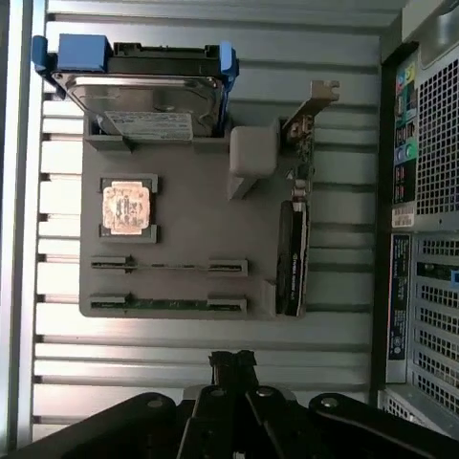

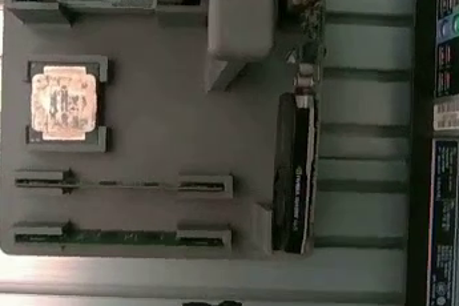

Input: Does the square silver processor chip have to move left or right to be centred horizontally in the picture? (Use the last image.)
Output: right
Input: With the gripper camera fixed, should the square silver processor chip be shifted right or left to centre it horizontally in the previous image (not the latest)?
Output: right
